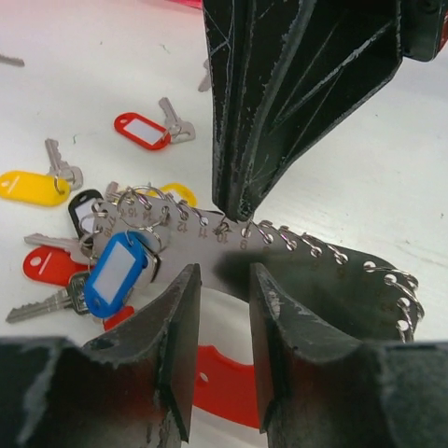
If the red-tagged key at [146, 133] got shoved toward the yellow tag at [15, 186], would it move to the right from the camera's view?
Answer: no
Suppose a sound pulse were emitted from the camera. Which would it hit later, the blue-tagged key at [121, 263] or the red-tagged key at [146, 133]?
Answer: the red-tagged key
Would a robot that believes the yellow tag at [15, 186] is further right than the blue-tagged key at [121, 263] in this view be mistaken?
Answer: yes
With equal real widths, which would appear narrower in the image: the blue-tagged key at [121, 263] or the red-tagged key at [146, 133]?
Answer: the red-tagged key
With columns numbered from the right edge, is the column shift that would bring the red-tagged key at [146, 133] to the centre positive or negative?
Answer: negative
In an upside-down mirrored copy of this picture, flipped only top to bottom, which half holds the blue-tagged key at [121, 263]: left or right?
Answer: left
